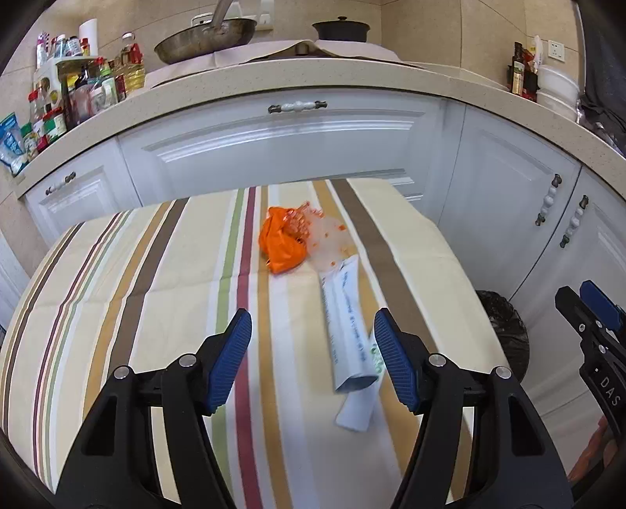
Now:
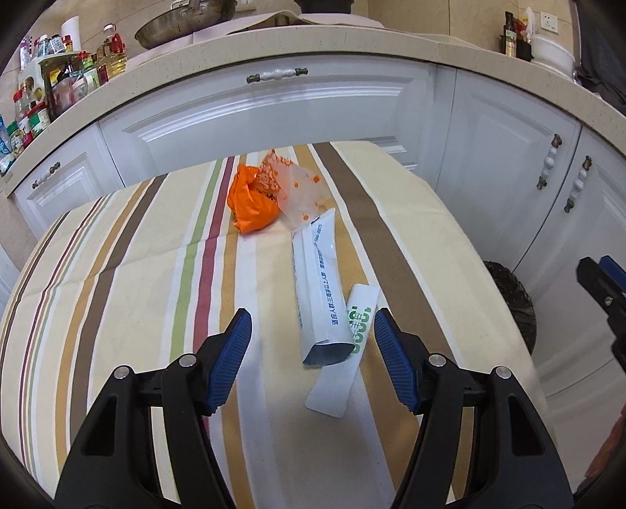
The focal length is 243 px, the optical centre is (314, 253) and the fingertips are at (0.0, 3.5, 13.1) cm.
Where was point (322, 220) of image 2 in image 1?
[348, 267]
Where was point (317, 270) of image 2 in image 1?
[347, 315]
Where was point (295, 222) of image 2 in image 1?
[323, 266]
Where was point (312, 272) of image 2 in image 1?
[344, 317]
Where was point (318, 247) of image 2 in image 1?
[346, 293]
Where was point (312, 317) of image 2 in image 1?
[346, 356]
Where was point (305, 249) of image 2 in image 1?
[336, 296]
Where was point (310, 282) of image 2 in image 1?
[343, 326]
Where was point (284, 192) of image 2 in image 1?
[314, 239]
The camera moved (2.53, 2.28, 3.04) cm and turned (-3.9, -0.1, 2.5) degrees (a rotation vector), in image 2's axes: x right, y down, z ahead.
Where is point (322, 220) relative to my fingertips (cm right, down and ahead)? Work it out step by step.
In image 1: (348, 267)
Lens distortion: small
With the camera's turn undone = (348, 267) rotated by (3.9, 0.1, -2.5) degrees = (349, 249)
Parallax in y = 249 - 220 = 29 px
Pixels from centre = 249 - 253 = -4 px
Depth = (focal length · move down - pixels from centre · move ahead) / parallax = (243 · 2.28 - (-4) · 3.04) / 29 = (554.04 - (-12.16)) / 29 = 566.2 / 29 = 19.5 cm
Right of the camera = (x - centre x) · depth / focal length = (322 - 314) · 19.5 / 243 = 0.6 cm
Down from the camera = (y - centre y) · depth / focal length = (220 - 253) · 19.5 / 243 = -2.6 cm
From the fingertips = (right, down, depth) - fingertips = (0.6, -2.6, 19.5) - (0.0, 3.5, 13.1) = (0.6, -6.1, 6.4) cm
If I closed now, would that point be between the fingertips? no
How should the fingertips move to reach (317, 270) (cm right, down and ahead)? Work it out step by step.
In image 1: (347, 315)
Lens distortion: small
With the camera's turn undone = (347, 315) rotated by (3.9, 0.1, -2.5) degrees = (349, 296)
Parallax in x = 349 - 317 = 32 px
Pixels from centre = 349 - 314 = 35 px
Depth = (focal length · move right - pixels from centre · move ahead) / parallax = (243 · 2.53 - 35 · 3.04) / 32 = (614.79 - 106.4) / 32 = 508.39 / 32 = 15.9 cm
Right of the camera = (x - centre x) · depth / focal length = (317 - 314) · 15.9 / 243 = 0.2 cm
Down from the camera = (y - centre y) · depth / focal length = (270 - 253) · 15.9 / 243 = 1.1 cm
From the fingertips = (right, down, depth) - fingertips = (0.2, 1.1, 15.9) - (0.0, 3.5, 13.1) = (0.2, -2.4, 2.8) cm
If I closed now, would that point be between the fingertips? no
